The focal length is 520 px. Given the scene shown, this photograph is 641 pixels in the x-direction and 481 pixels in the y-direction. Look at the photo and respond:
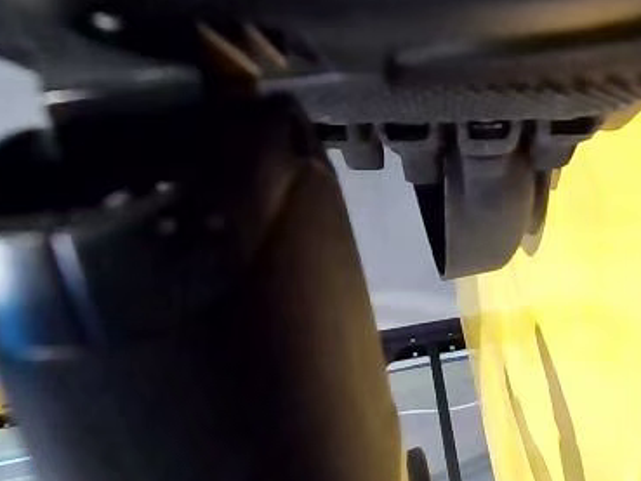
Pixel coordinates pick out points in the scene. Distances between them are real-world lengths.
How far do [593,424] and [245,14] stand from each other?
0.18 metres

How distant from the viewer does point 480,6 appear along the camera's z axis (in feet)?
0.17

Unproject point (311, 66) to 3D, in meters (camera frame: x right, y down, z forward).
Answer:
(-0.001, -0.021, 0.064)

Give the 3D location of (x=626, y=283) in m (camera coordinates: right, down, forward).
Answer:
(0.081, 0.012, 0.131)

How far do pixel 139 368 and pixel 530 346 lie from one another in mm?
246

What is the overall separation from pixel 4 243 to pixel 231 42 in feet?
0.10

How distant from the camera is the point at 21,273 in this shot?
0.05m

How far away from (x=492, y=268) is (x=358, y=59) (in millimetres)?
99

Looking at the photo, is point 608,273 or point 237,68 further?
point 608,273

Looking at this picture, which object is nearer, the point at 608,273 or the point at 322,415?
the point at 322,415

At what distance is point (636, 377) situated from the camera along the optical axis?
0.444 ft

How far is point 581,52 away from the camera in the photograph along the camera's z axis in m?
0.06

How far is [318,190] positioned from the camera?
0.213 ft

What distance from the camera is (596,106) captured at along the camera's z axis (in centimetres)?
7.0

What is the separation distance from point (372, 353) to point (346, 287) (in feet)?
0.05

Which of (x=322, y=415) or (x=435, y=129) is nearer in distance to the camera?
(x=322, y=415)

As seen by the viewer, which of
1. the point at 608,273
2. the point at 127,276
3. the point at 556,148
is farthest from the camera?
the point at 608,273

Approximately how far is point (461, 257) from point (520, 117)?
0.228 ft

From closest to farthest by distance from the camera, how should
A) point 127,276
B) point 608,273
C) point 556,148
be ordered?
point 127,276
point 556,148
point 608,273

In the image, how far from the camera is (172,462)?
2.11 inches

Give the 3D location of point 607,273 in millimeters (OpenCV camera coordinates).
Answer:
(82, 10, 143)

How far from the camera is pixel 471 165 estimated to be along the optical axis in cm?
10.8

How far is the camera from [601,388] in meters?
0.17
